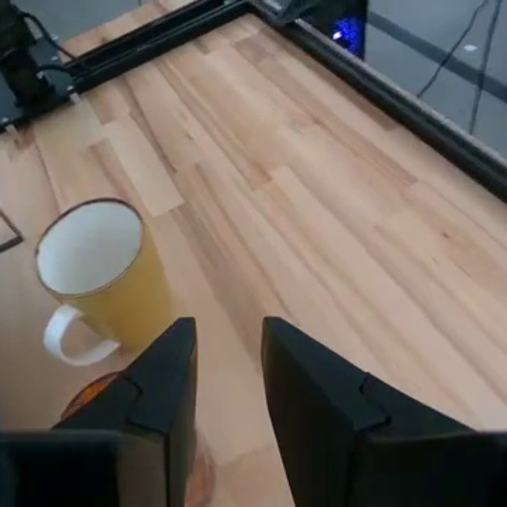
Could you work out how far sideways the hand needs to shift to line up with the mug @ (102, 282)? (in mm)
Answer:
81 mm to the left
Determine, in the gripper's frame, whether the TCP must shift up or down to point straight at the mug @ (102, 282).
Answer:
down
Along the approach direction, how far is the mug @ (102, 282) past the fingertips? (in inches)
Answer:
8.9 in
